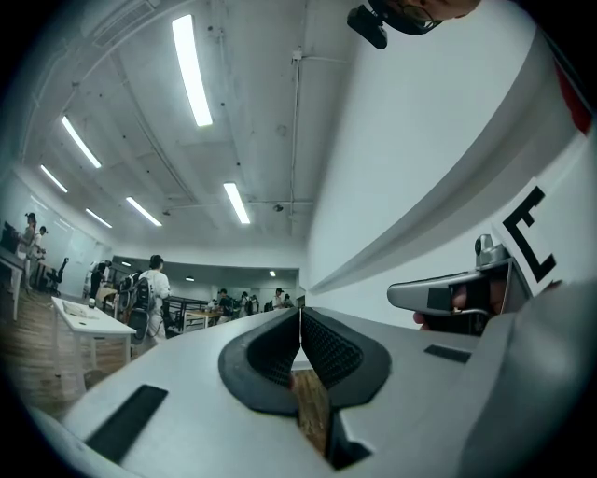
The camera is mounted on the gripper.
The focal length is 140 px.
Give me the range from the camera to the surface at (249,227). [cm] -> 414.0 cm
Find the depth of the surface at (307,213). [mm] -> 3192 mm
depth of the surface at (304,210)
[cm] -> 309.9 cm
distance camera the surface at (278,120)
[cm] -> 160.9 cm
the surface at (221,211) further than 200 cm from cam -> yep
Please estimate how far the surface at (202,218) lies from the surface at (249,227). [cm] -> 152.4 cm
